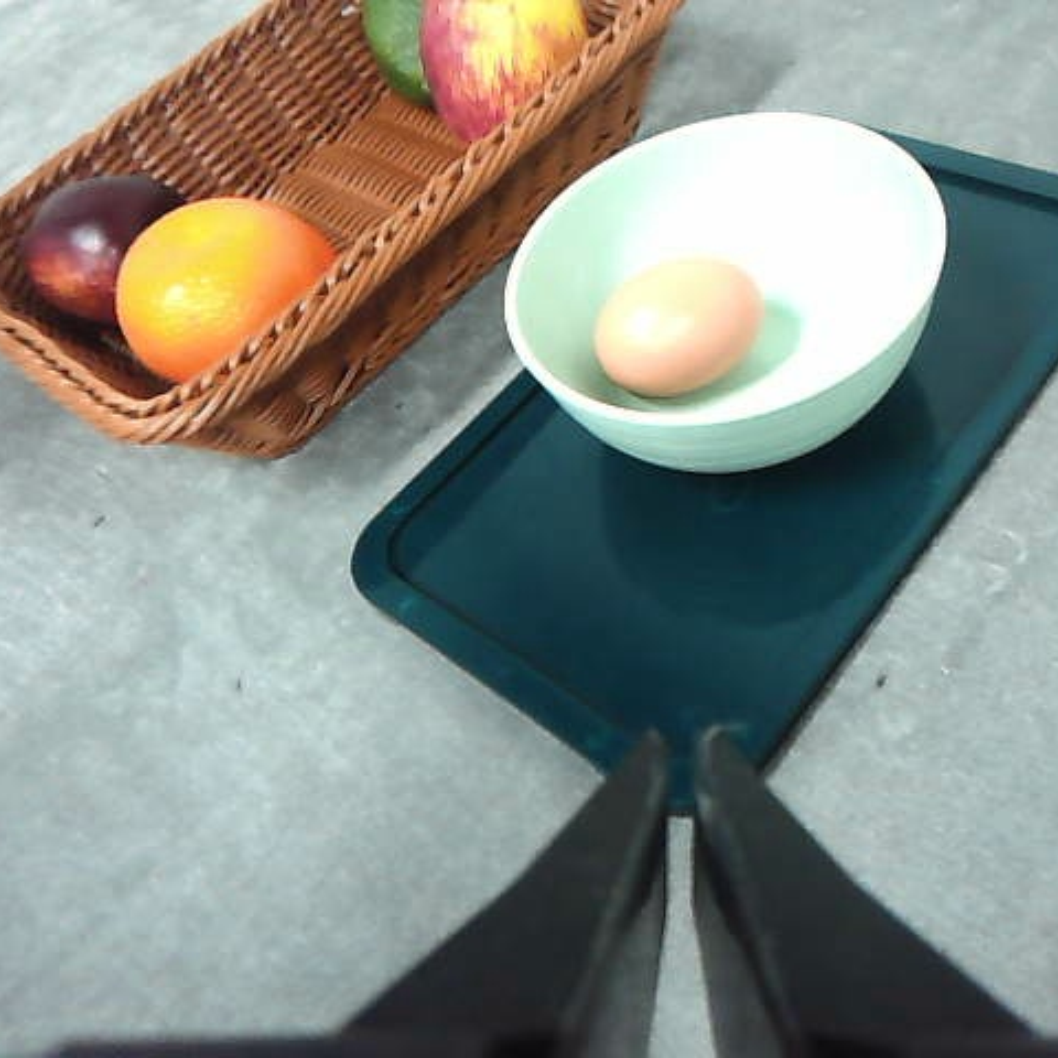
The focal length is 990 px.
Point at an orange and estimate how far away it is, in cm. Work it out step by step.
Location: (210, 274)
Edge pixels: (127, 341), (288, 210)
Apparent size = sqrt((288 - 127)^2 + (341 - 210)^2) = 208 px
Physical size: about 7.3 cm
Depth = focal length * physical size / apparent size = 990 * 7.3 / 208 = 34.7 cm
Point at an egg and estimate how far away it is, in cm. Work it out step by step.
Location: (682, 320)
Edge pixels: (600, 364), (756, 286)
Apparent size = sqrt((756 - 600)^2 + (364 - 286)^2) = 174 px
Physical size: about 5.7 cm
Depth = focal length * physical size / apparent size = 990 * 5.7 / 174 = 32.4 cm
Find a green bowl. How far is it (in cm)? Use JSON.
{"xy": [814, 203], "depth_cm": 33.6}
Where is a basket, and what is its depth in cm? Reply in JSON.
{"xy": [285, 115], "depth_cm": 46.8}
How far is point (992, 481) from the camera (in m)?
0.31
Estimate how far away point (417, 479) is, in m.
0.35
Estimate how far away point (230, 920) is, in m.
0.28
